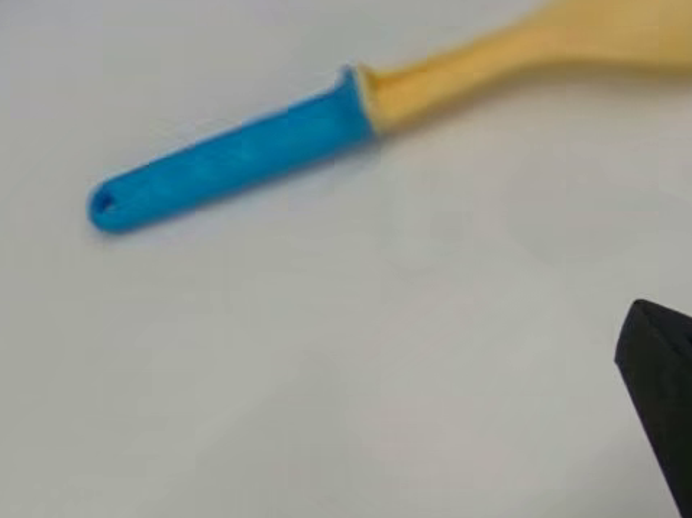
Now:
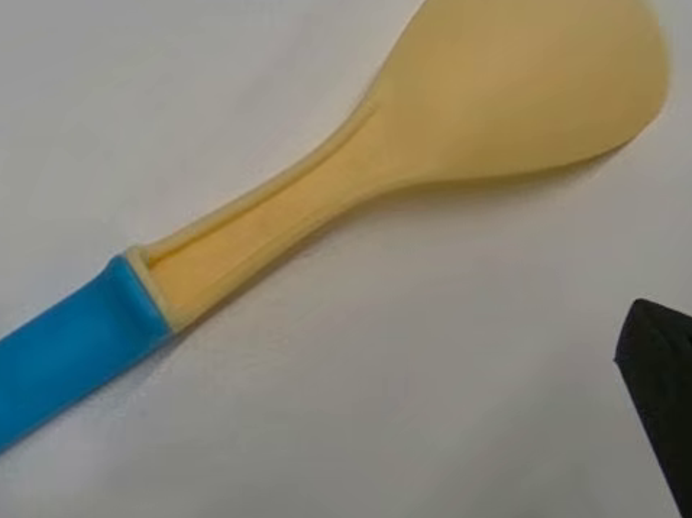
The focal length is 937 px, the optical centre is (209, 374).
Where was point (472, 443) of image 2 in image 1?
[623, 253]
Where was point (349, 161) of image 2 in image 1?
[532, 43]
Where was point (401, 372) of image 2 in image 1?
[569, 200]
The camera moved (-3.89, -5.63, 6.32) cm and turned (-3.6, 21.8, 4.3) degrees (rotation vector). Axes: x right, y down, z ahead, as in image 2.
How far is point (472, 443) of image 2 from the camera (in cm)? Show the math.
Match in image 1: (623, 253)
Lens distortion: small
Without the rotation = (623, 253) rotated by (3.6, -21.8, -4.3) degrees = (233, 189)
Parallax in y = 189 − 443 = -254 px
Pixels from centre = 189 − 374 = -185 px
Depth = (focal length × move down − pixels from centre × move ahead) ÷ parallax = (937 × (-5.63) − (-185) × 6.32) ÷ (-254) = (-5275.31 − (-1169.2)) ÷ (-254) = -4106.11 ÷ (-254) = 16.2 cm
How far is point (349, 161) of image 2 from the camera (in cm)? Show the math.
Match in image 1: (532, 43)
Lens distortion: small
Without the rotation = (532, 43) rotated by (3.6, -21.8, -4.3) degrees = (140, -16)
Parallax in x = 140 − 349 = -209 px
Pixels from centre = 140 − 209 = -69 px
Depth = (focal length × move right − pixels from centre × move ahead) ÷ parallax = (937 × (-3.89) − (-69) × 6.32) ÷ (-209) = (-3644.93 − (-436.08)) ÷ (-209) = -3208.85 ÷ (-209) = 15.4 cm
